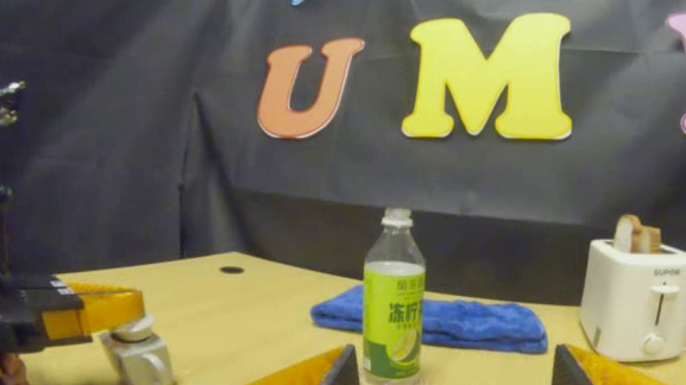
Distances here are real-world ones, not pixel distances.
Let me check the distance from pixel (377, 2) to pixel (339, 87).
About 301 mm.
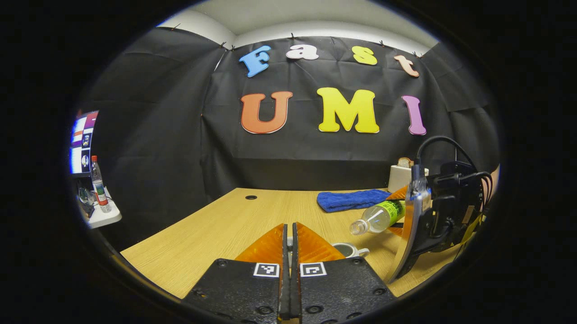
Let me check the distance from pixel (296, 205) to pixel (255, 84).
About 806 mm.
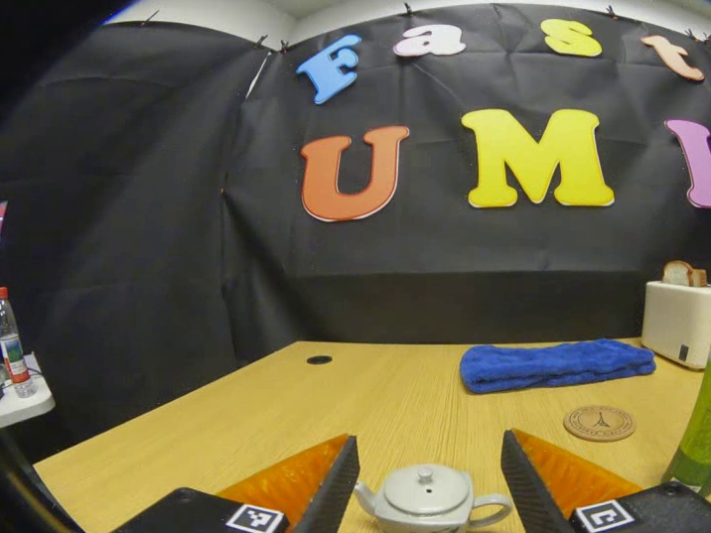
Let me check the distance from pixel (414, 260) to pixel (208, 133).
About 815 mm.
